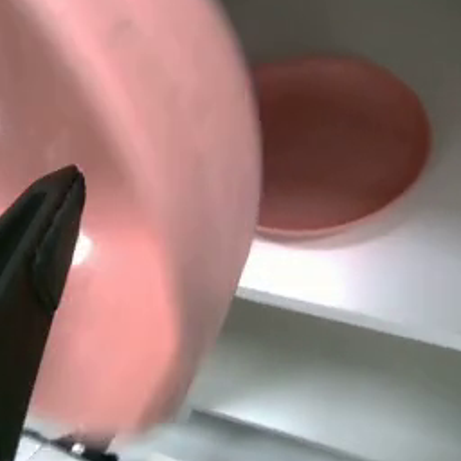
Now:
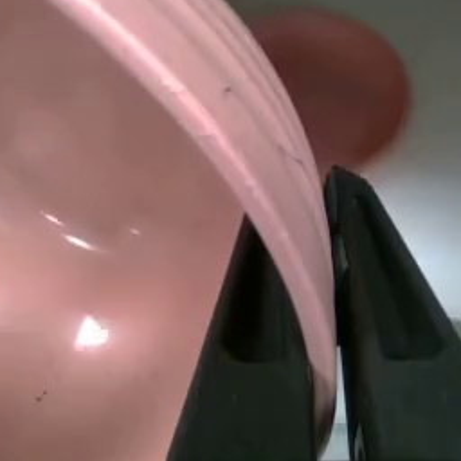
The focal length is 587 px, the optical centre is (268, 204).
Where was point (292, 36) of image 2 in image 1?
[316, 81]
